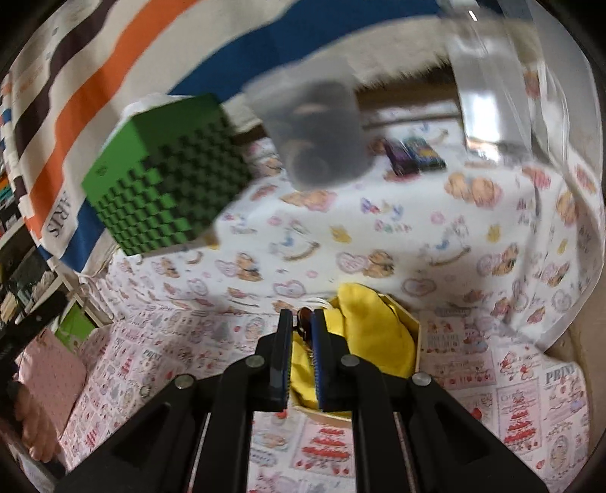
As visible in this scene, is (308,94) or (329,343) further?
(308,94)

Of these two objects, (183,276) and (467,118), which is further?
(183,276)

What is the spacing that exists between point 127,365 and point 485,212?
50.9 cm

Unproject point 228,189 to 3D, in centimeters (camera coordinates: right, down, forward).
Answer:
(-8.2, -7.4, 24.5)

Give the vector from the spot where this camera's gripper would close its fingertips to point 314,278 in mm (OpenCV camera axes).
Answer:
(11, -15, 97)

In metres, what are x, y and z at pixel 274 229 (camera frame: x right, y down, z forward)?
(-0.024, -0.023, 0.201)

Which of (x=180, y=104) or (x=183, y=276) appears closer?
(x=180, y=104)

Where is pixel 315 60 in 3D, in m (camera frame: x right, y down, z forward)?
(0.010, -0.138, 0.121)

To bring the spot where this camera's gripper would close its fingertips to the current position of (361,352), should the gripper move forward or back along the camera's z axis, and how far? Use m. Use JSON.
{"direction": "forward", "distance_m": 0.062}

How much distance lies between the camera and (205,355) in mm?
267

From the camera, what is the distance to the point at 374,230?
0.17 m

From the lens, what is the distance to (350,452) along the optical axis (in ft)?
0.43

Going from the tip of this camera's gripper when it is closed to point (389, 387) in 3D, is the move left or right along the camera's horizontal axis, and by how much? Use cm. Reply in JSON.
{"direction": "right", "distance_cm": 3.1}

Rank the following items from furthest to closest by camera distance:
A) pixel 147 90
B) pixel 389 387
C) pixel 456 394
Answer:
pixel 147 90, pixel 456 394, pixel 389 387

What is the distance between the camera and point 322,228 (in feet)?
0.61

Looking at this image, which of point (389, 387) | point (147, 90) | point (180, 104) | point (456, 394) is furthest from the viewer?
point (147, 90)

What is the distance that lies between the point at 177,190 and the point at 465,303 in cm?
29.9

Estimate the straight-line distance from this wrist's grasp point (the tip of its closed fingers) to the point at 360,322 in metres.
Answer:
0.10

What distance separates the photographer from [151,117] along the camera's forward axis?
0.14m

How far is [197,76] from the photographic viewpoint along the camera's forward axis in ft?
0.64

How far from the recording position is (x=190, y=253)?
0.25 meters

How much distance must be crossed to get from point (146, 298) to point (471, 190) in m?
0.51

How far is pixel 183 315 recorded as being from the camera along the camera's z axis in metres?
0.34

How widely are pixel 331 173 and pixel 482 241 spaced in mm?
138

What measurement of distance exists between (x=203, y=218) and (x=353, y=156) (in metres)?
0.15

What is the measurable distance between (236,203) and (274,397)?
0.21 meters

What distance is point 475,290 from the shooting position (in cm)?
17.7
